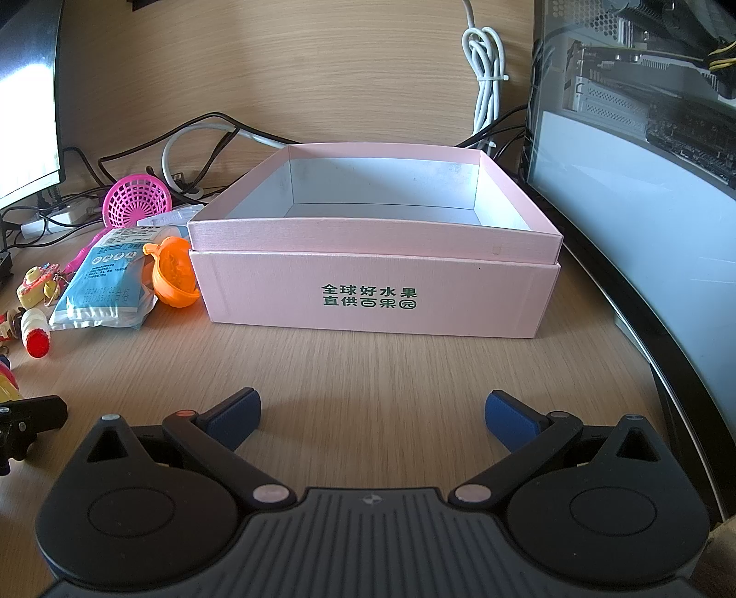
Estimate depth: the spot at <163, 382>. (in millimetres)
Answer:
around 164 millimetres
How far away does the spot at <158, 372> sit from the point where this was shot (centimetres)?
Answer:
around 16.9 centimetres
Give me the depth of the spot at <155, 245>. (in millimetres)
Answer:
around 203 millimetres
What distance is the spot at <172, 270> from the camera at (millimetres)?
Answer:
around 199 millimetres
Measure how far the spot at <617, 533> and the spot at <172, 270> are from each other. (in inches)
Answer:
around 9.6 inches
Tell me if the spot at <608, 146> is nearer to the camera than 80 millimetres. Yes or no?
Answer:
no
